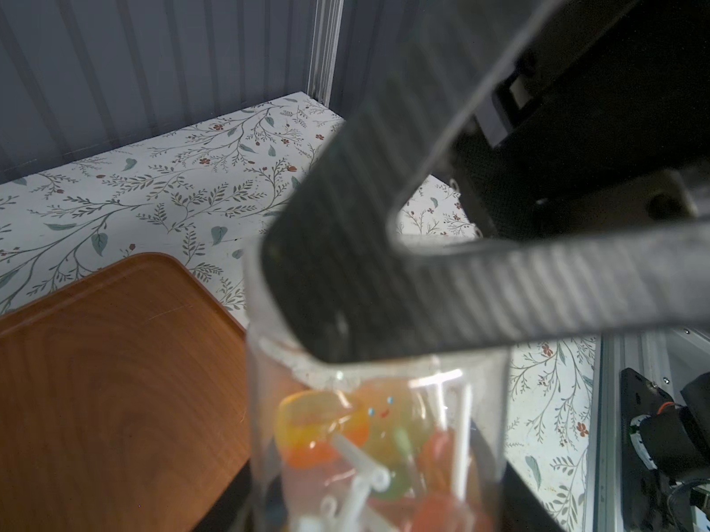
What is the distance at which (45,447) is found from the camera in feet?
0.766

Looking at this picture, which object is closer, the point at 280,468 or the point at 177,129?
the point at 280,468

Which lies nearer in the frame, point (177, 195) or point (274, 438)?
point (274, 438)

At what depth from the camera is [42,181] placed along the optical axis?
37.3 centimetres

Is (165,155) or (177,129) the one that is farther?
(177,129)

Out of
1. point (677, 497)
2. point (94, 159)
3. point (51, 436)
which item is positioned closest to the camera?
point (51, 436)

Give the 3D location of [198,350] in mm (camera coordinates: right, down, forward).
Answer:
(-150, 77, 297)

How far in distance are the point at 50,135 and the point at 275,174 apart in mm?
261

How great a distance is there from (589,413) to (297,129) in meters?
0.613

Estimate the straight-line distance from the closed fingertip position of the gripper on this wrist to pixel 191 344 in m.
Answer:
0.262

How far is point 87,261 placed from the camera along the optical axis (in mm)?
328

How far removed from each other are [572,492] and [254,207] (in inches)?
19.31

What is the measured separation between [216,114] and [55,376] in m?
0.436

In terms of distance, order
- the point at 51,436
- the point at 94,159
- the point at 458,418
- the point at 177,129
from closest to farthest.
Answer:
the point at 458,418 < the point at 51,436 < the point at 94,159 < the point at 177,129

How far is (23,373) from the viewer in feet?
0.845

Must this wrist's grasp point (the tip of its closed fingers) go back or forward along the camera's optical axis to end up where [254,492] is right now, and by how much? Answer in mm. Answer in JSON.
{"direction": "back", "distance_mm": 27}

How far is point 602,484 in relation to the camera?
0.309m

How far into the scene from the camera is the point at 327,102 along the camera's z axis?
71.6 centimetres

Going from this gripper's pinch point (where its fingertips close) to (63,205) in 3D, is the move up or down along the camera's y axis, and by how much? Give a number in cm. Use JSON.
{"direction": "up", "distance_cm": 11.5}

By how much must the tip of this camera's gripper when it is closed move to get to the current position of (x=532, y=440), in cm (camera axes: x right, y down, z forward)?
(19.2, 13.1, 22.5)

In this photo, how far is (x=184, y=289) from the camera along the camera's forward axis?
0.330m

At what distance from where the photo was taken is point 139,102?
17.15 inches

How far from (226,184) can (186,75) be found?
0.176 m

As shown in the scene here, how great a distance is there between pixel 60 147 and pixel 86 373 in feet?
0.964

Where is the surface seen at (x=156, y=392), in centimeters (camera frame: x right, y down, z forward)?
(-17.1, 10.3, 26.9)

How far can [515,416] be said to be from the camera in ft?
1.088

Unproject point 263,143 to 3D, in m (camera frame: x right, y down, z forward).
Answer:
(-0.155, -0.196, 0.520)
